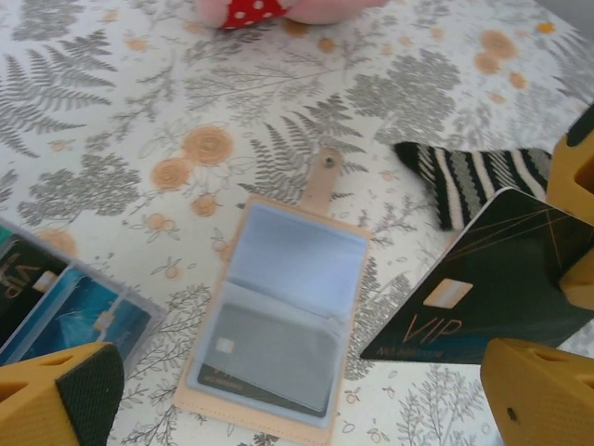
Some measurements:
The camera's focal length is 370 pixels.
[request] Please identify which of the grey card at <269, 367> and the surface at <246, 113> is nearest the camera.
[reply] The grey card at <269, 367>.
[request] Which is farther from the spot the photo was taken from, the credit card at <483, 297> or the striped knit sock at <473, 177>?
[reply] The striped knit sock.
[request] Tell me the distance from the viewpoint to the card holder at <278, 325>.
[reply] 10.0 in.
[request] Could you estimate how far the surface at <134, 152> is from the camera?
[reply] 11.7 in.
[request] farther from camera: the surface at <245, 215> or the surface at <510, 355>?
[reply] The surface at <245, 215>.
[request] Give the 3D distance separating the card holder at <278, 325> and the credit card at <483, 297>.
[reply] 7.1 in.
